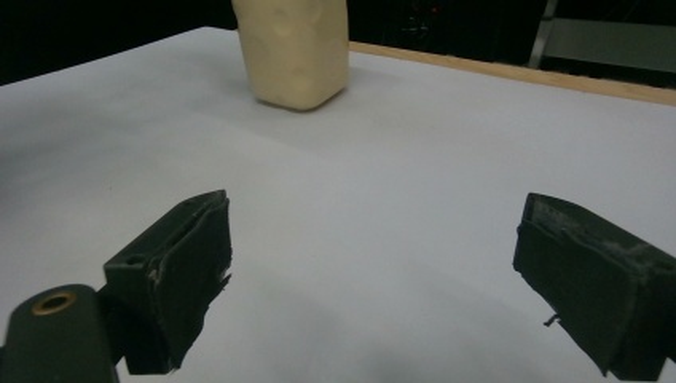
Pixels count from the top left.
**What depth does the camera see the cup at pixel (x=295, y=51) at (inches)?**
11.4 inches

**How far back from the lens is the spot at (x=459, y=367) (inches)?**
5.6 inches

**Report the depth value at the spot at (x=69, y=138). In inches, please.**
12.6 inches

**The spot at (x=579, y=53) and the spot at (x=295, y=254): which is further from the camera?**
the spot at (x=579, y=53)

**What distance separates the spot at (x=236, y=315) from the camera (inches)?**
6.6 inches

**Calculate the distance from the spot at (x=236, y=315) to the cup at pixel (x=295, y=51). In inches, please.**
8.5 inches

